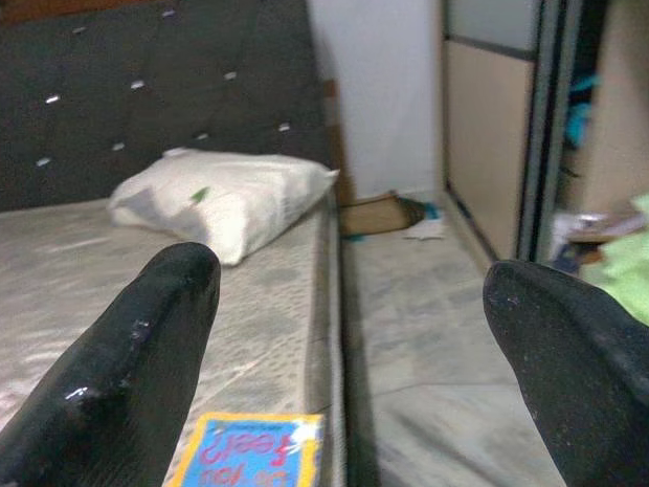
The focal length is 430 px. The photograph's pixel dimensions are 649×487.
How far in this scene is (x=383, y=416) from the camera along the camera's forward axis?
98.9 centimetres

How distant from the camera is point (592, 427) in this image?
0.07m

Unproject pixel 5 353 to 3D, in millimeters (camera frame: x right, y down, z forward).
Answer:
(-576, 199, 768)

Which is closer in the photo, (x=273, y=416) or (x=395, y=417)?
(x=273, y=416)

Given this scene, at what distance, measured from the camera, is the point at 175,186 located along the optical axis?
1026 millimetres

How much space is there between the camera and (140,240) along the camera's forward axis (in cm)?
111.0

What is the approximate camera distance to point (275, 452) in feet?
1.60

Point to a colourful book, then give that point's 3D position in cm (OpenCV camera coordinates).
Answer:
[251, 454], at (-8.4, 24.3, 49.0)

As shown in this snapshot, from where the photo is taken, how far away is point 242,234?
0.90 metres

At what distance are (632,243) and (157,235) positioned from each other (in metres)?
1.05

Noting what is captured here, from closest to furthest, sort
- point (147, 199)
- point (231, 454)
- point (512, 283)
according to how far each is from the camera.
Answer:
point (512, 283)
point (231, 454)
point (147, 199)

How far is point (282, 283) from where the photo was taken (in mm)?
813

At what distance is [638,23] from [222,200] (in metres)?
0.91

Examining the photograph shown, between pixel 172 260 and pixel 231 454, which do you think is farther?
pixel 231 454

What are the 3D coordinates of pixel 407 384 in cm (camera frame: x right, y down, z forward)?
(20.7, 35.3, 106.0)

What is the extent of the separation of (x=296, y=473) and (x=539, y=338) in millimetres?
452

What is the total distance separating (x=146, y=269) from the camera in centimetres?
8.5

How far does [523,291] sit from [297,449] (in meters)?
0.47

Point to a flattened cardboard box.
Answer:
(377, 216)
